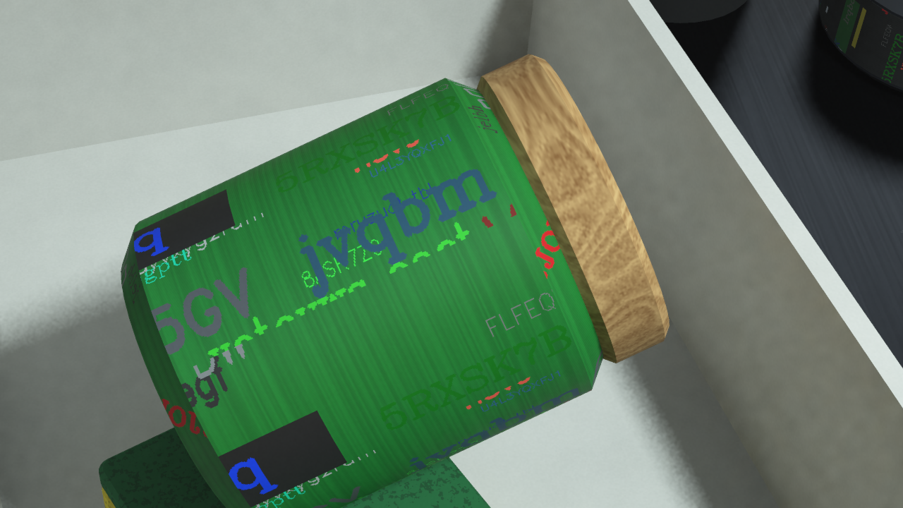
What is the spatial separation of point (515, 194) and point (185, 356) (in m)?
0.070

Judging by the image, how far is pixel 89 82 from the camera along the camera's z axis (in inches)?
18.34

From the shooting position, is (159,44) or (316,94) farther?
(316,94)

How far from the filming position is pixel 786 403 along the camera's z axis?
387mm

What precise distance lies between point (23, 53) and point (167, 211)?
0.501ft

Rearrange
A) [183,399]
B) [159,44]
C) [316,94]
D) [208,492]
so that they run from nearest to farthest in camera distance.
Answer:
1. [183,399]
2. [208,492]
3. [159,44]
4. [316,94]

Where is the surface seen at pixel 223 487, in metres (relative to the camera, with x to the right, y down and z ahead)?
(-0.045, 0.046, 0.305)

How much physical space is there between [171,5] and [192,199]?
0.150 metres

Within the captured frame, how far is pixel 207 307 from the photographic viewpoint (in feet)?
0.976

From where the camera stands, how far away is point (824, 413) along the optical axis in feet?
1.213

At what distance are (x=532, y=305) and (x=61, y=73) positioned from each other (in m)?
0.218

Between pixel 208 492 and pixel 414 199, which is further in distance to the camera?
pixel 208 492

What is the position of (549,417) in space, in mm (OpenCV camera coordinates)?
(26, 44, 419)

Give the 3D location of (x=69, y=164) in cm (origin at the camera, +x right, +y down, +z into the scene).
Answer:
(-11.6, -2.7, 47.7)

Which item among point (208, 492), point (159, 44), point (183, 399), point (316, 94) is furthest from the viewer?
point (316, 94)

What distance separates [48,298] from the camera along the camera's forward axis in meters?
0.439

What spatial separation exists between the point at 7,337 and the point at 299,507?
0.491ft

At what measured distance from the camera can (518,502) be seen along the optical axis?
400mm

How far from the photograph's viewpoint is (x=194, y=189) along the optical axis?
47.2 centimetres

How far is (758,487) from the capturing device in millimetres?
407

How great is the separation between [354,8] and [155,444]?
173mm

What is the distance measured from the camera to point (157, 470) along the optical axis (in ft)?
1.165

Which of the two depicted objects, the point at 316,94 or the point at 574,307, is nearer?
the point at 574,307
